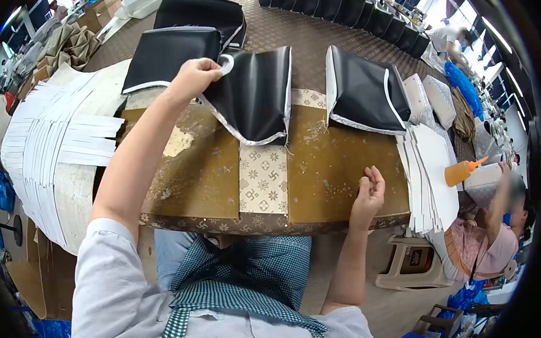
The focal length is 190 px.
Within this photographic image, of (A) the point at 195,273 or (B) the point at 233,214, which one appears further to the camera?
(A) the point at 195,273

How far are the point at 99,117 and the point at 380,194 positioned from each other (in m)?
0.77

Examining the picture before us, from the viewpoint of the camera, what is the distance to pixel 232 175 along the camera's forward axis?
40.9cm

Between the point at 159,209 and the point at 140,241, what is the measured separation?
0.96 meters

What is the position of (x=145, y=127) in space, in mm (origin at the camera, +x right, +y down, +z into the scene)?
(-183, -60, 226)

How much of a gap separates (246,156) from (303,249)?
33.4cm

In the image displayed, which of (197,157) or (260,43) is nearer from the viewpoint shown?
(197,157)

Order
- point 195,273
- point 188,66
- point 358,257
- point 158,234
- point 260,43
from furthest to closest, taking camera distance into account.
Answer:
1. point 260,43
2. point 158,234
3. point 195,273
4. point 358,257
5. point 188,66

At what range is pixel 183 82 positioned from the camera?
0.25 meters

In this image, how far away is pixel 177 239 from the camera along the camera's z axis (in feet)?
1.62

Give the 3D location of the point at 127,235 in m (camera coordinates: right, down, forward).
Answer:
(-0.189, 0.092, 0.186)

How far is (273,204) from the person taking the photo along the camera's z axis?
40.6 centimetres

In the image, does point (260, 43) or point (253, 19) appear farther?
point (253, 19)

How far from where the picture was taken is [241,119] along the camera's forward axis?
0.39m

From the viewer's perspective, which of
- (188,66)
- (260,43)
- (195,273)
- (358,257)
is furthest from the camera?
(260,43)

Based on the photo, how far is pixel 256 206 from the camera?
0.40 meters

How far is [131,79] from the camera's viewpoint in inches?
16.41

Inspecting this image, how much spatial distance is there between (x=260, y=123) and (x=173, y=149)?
219 mm

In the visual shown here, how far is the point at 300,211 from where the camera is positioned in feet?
1.31

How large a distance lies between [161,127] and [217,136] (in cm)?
19.6

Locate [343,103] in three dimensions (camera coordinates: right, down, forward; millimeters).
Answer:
(186, -162, 427)

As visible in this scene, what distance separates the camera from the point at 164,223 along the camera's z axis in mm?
360

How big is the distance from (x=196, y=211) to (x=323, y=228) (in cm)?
29.0
